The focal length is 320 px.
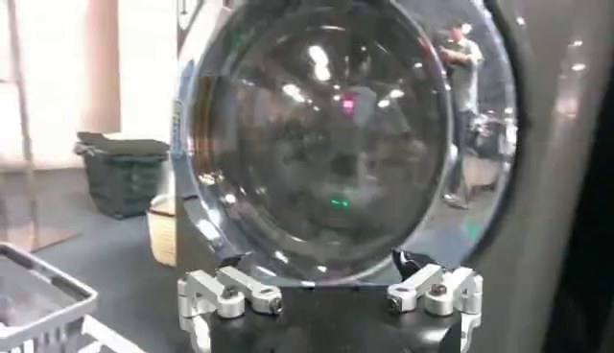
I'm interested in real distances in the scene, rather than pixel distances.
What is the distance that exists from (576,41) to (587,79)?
0.041m

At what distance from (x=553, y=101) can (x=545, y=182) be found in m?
0.091

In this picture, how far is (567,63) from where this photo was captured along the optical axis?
0.335m

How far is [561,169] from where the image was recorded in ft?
1.165

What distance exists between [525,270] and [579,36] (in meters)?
0.264

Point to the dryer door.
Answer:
(317, 135)

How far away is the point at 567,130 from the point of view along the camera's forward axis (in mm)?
347

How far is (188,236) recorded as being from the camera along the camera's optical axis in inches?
26.85

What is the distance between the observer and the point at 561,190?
359mm

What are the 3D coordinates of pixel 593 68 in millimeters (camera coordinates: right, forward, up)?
(299, 333, 121)

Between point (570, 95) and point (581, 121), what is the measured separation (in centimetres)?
3.2

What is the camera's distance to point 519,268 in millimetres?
381

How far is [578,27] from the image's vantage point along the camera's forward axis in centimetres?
32.8

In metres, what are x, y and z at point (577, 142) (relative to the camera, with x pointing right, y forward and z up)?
(0.295, 0.348, 0.045)

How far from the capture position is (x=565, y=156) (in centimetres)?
35.2
